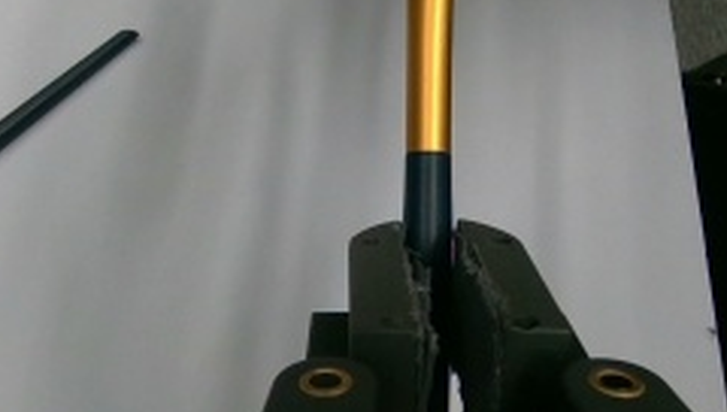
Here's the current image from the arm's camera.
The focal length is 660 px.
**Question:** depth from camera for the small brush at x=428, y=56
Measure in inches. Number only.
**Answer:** 3.5

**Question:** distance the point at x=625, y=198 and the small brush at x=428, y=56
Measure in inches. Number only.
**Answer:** 6.0

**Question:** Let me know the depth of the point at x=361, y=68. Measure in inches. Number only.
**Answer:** 9.4

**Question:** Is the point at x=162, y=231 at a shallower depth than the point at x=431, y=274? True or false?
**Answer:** false

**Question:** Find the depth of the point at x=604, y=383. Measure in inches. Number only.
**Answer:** 2.7

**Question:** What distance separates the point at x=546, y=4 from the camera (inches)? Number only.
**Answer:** 10.0

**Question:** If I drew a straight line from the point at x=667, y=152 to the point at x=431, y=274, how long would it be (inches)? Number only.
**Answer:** 6.6

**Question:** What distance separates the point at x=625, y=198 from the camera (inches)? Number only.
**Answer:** 8.6

